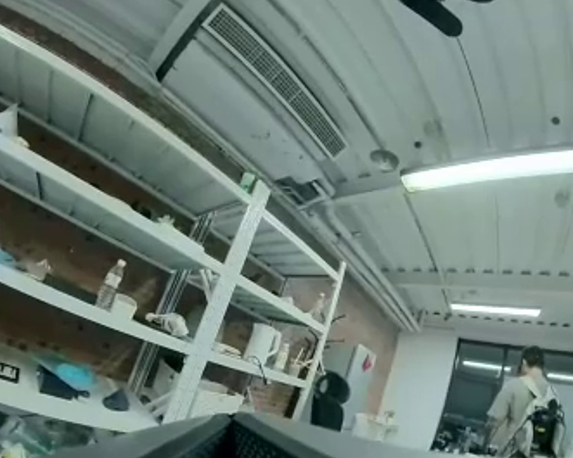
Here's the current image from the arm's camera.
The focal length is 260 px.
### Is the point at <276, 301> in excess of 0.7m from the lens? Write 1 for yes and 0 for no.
1

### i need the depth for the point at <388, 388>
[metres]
Maybe 4.23m.

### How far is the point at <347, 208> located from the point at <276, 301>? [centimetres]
Looks like 170cm.

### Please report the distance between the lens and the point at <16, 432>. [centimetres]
52cm.

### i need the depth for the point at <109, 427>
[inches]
Depth: 26in.

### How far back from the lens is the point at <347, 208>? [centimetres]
Its depth is about 286cm.

